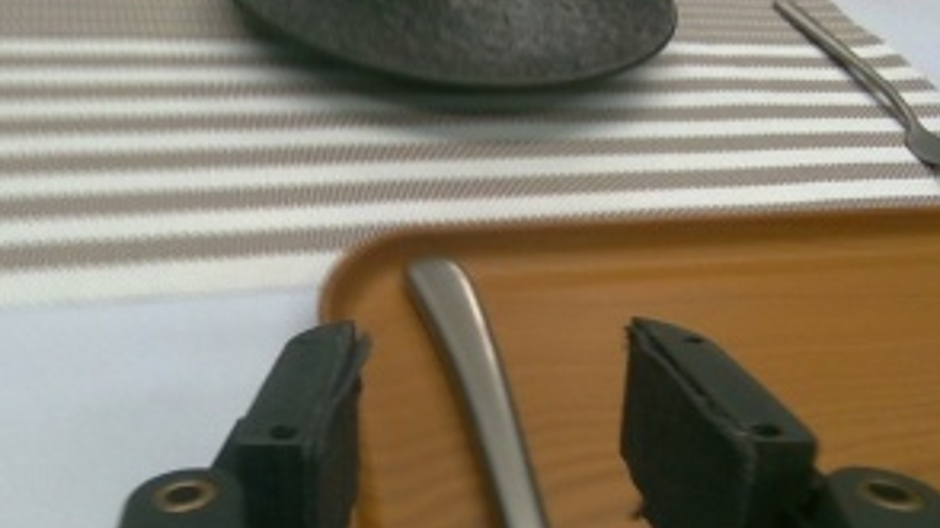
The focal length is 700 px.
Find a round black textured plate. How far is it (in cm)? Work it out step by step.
Position in the image: (474, 20)
Opposite edges: (257, 19), (676, 19)
Apparent size = 676 - 257 = 419 px
True size ≈ 17.9 cm
Distance = focal length · true size / apparent size = 700 · 17.9 / 419 = 29.9 cm
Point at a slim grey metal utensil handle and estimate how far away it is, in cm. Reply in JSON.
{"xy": [861, 72], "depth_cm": 33.7}
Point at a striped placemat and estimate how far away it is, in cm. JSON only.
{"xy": [132, 155], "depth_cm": 23.2}
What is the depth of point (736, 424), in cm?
7.5
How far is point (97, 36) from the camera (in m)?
0.281
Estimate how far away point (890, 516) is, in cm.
6.3
